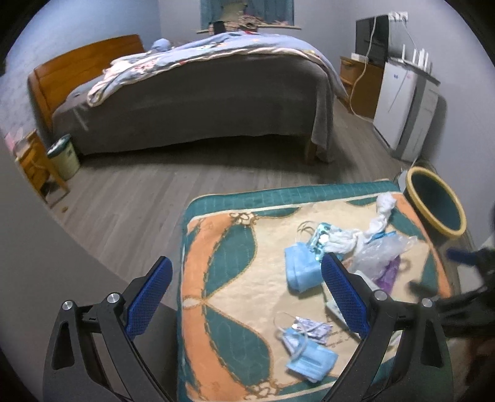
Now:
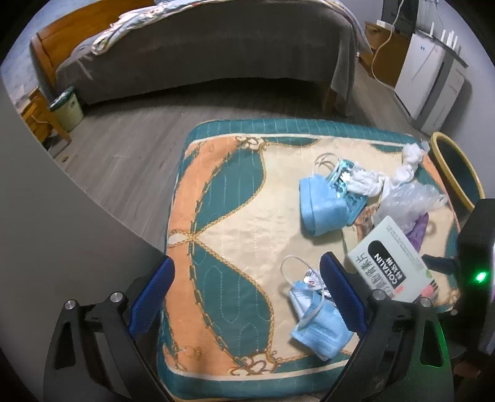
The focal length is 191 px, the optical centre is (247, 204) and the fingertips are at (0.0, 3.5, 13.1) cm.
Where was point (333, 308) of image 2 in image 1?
[316, 345]
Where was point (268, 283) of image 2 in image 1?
[265, 331]
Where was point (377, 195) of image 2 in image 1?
[352, 250]
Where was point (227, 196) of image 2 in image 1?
[227, 267]
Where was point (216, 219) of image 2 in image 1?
[221, 286]
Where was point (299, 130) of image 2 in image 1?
[283, 200]
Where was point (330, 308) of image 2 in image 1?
[314, 345]
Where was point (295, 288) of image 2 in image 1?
[286, 333]
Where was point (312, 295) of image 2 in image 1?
[298, 337]
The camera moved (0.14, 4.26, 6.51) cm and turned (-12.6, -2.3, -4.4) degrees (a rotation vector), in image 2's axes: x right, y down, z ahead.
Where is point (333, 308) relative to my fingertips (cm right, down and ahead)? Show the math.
In image 1: (316, 345)
Lens distortion: too large to triangulate
Estimated depth ≈ 15.5 cm
Right of the camera ≈ 8.5 cm
Down from the camera ≈ 10.3 cm
From the fingertips = (right, down, depth) - fingertips = (8.5, 10.3, 15.5) - (0.0, 3.5, 13.1) = (8.5, 6.8, 2.4) cm
Would closing now pinch that exact spot? no
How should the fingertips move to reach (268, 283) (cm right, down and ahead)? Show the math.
In image 1: (265, 331)
Lens distortion: too large to triangulate
Estimated depth ≈ 19.2 cm
Right of the camera ≈ 2.2 cm
Down from the camera ≈ 8.5 cm
From the fingertips = (right, down, depth) - fingertips = (2.2, 8.5, 19.2) - (0.0, 3.5, 13.1) = (2.2, 5.0, 6.1) cm
Would closing now pinch that exact spot? no
